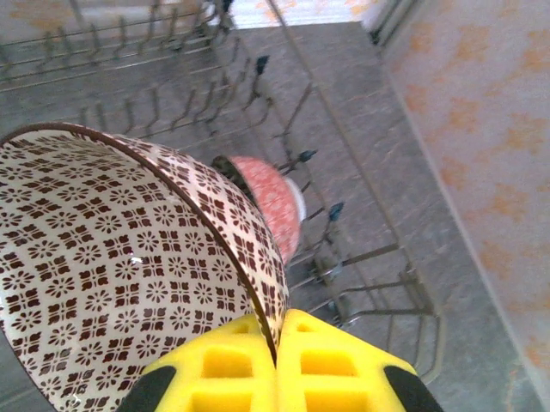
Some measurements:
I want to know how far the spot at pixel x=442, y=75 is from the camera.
505 millimetres.
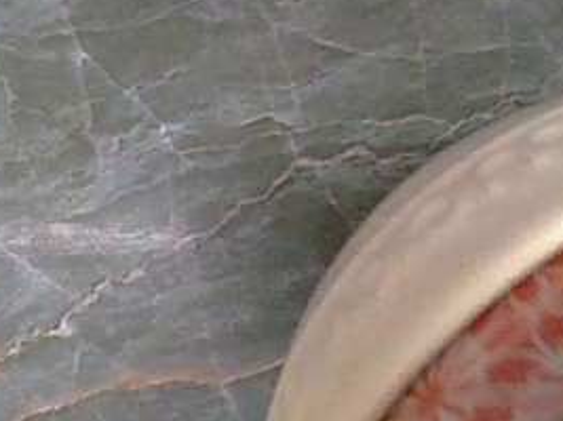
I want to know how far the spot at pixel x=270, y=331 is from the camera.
150 millimetres.
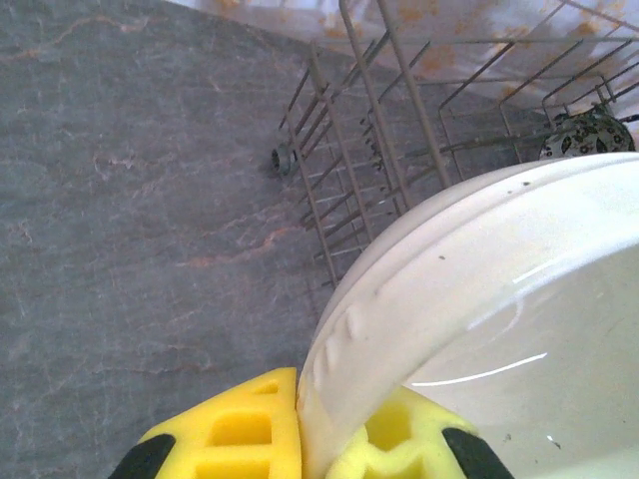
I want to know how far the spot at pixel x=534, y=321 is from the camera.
116 millimetres.
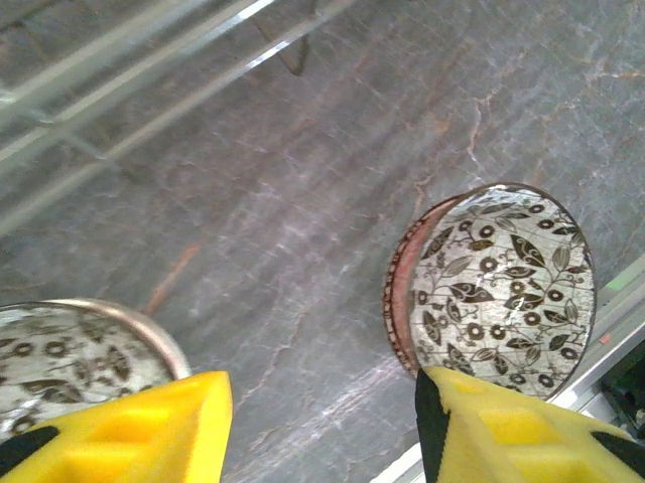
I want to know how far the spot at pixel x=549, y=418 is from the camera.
66 millimetres.
